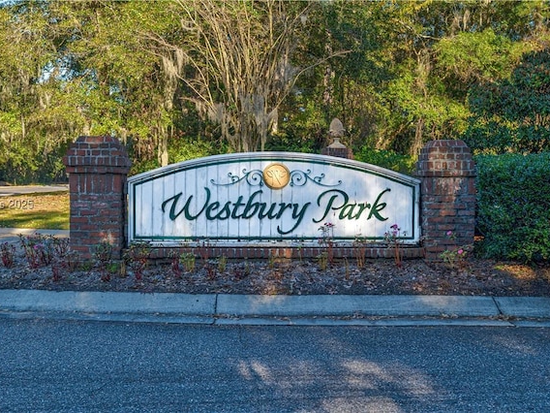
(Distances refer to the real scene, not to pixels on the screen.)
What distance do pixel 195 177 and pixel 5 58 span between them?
1277 centimetres

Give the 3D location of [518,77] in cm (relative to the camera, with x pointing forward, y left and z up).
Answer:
(1017, -471, 250)

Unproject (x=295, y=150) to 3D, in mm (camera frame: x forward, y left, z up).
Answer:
(19199, -763, 2044)

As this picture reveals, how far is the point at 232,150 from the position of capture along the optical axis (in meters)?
18.0

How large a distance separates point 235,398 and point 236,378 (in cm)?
39

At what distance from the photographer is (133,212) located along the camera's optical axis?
7.47m

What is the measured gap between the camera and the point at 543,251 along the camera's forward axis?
22.5ft

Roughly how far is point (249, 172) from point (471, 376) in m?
4.34

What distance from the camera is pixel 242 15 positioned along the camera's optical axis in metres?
16.3

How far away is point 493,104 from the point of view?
10393 mm

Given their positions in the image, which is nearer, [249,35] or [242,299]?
[242,299]

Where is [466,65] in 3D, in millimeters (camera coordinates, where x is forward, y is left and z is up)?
(18684, -6801, 5012)

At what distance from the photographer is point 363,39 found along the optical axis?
58.3 ft

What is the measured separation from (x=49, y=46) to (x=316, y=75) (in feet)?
32.2

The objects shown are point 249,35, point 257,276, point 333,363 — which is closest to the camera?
point 333,363

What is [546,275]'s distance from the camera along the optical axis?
6973mm

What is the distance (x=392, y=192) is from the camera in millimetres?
7703

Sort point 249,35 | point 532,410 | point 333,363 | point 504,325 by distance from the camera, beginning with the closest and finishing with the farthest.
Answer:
point 532,410 → point 333,363 → point 504,325 → point 249,35

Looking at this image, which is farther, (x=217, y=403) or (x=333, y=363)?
(x=333, y=363)

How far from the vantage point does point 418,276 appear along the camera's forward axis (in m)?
6.97

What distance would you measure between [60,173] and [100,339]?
69332mm

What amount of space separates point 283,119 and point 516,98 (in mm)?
12243

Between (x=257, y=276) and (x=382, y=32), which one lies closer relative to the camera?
(x=257, y=276)
